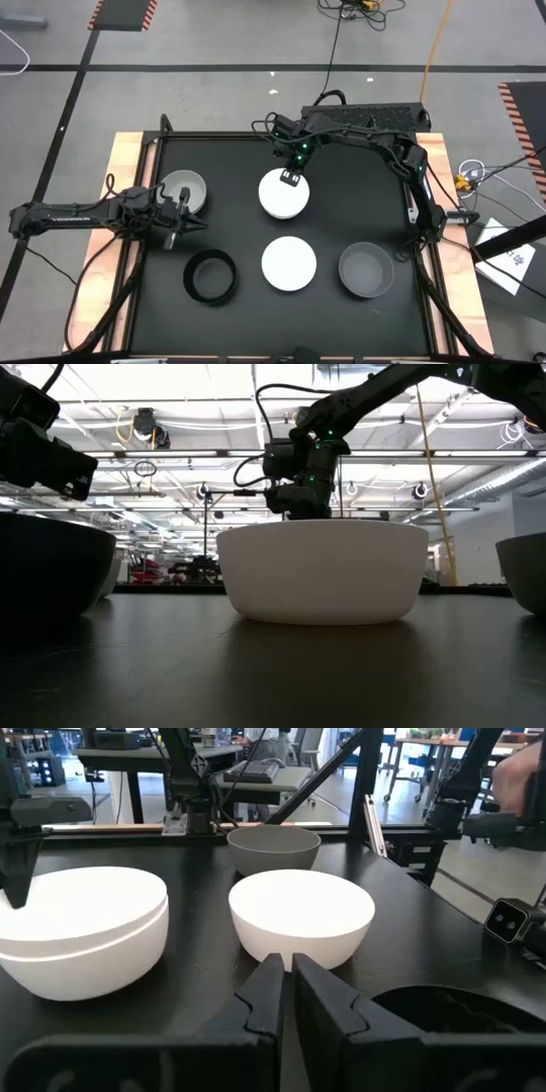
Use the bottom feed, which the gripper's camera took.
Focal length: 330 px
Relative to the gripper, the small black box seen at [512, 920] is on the right.
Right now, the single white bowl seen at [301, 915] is 0.318 m from the gripper tips.
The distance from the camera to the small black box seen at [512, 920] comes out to 0.383 m.
